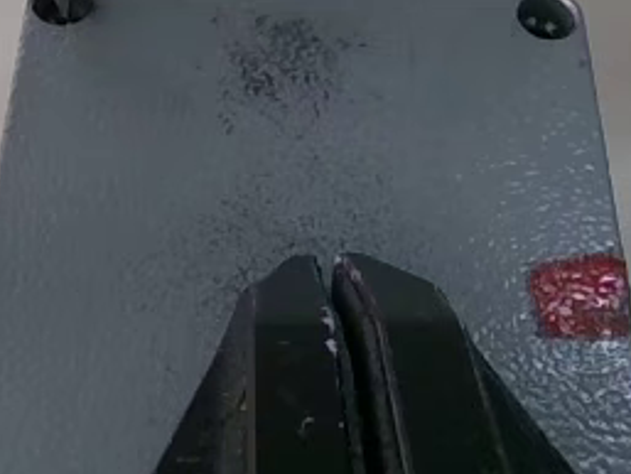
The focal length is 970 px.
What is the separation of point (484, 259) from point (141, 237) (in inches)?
1.47

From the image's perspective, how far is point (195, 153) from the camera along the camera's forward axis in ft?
0.357

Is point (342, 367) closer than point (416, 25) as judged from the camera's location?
Yes

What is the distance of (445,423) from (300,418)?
10 mm

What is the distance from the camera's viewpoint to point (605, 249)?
10.8 centimetres

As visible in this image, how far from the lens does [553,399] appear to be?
9.9 centimetres

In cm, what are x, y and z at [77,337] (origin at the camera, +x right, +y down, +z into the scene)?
(-2.5, 1.0, 9.9)

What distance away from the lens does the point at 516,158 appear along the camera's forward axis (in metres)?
0.112

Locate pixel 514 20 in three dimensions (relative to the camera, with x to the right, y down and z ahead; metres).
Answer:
(0.024, -0.027, 0.120)

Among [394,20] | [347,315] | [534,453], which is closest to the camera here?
[534,453]

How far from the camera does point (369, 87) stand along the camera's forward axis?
0.376 feet

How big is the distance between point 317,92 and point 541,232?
0.030m

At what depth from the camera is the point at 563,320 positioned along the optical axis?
0.103 m

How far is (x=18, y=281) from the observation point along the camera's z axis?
0.329 feet

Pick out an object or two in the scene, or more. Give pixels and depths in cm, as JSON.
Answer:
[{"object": "lid", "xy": [286, 241], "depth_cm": 10.6}]

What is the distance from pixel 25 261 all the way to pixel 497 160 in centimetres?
5.4

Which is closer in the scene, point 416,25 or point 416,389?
point 416,389

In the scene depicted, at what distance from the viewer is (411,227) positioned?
4.24 inches
